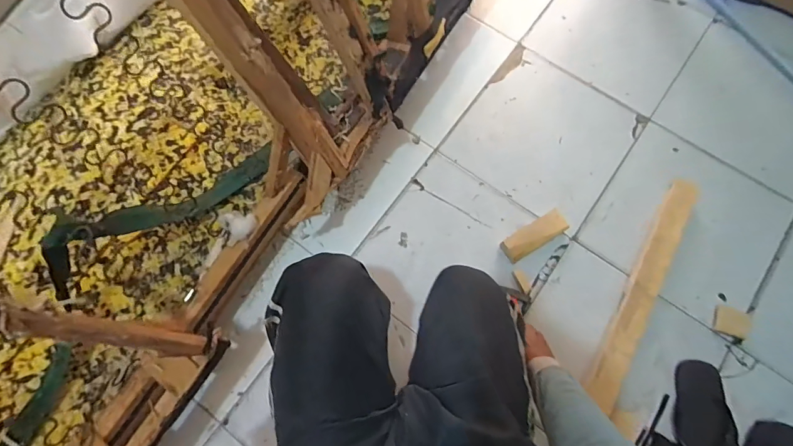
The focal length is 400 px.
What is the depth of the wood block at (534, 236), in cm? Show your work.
Edges: (504, 253), (563, 217)
Physical span ~ 16.4 cm
Span in pixels = sqrt((563 - 504)**2 + (253 - 217)**2) = 69 px
Distance from the camera = focal length * physical span / span in pixels = 400 * 16.4 / 69 = 95.1 cm
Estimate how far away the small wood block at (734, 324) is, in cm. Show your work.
Edges: (713, 316), (751, 328)
Physical span ~ 8.7 cm
Span in pixels = sqrt((751 - 713)**2 + (328 - 316)**2) = 40 px
Distance from the camera = focal length * physical span / span in pixels = 400 * 8.7 / 40 = 87.0 cm
